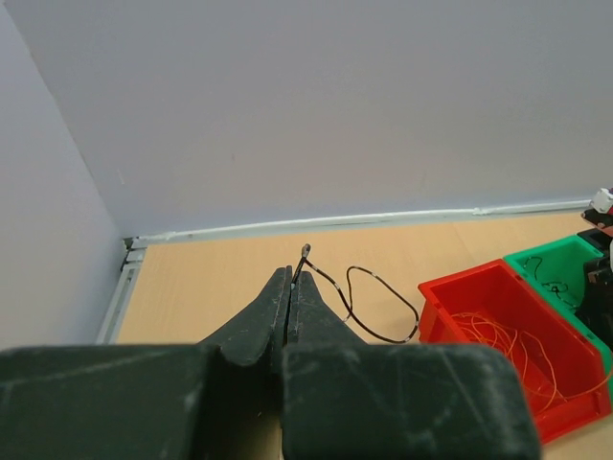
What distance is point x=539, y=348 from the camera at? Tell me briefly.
Looks like 414 millimeters.
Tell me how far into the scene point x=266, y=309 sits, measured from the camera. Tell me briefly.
The camera is 100 millimeters from point x=266, y=309.
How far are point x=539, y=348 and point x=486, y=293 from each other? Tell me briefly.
About 84 millimeters, straight-line.
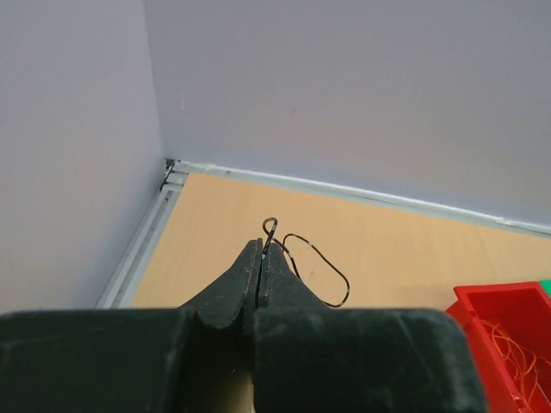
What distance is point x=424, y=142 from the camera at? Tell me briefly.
Looks like 518 millimeters.
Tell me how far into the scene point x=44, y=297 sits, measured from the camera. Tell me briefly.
The camera is 324 millimeters from point x=44, y=297.
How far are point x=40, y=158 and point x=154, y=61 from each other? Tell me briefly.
About 249 millimeters, straight-line.
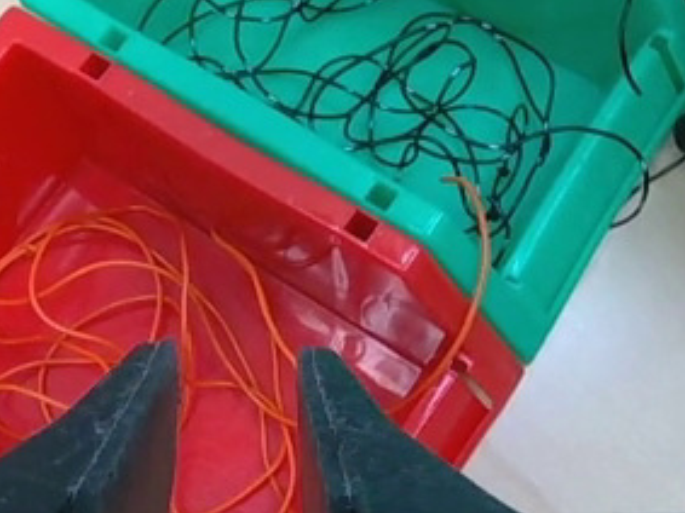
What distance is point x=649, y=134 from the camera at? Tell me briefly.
Looks like 297 millimeters.
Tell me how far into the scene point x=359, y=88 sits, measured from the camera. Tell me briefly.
The camera is 339 millimeters from point x=359, y=88.
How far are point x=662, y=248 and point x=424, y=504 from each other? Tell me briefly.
About 260 millimeters, straight-line.
